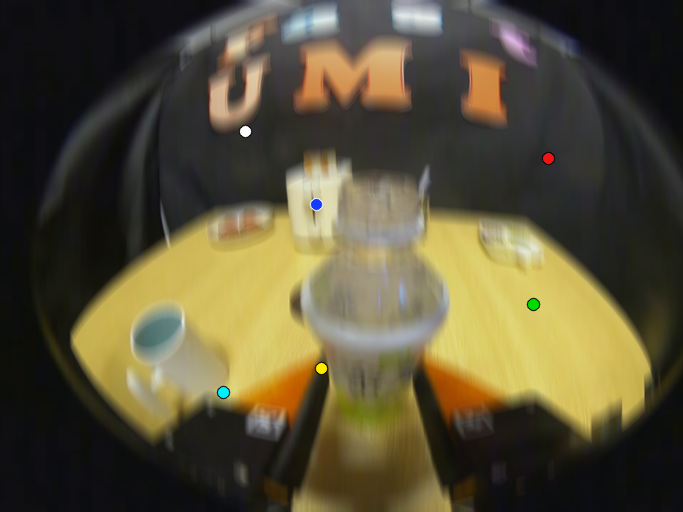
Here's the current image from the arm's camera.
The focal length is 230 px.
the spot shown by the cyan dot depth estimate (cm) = 18
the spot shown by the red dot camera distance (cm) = 44
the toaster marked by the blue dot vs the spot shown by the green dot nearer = spot shown by the green dot
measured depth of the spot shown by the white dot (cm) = 64
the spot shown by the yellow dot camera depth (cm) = 13
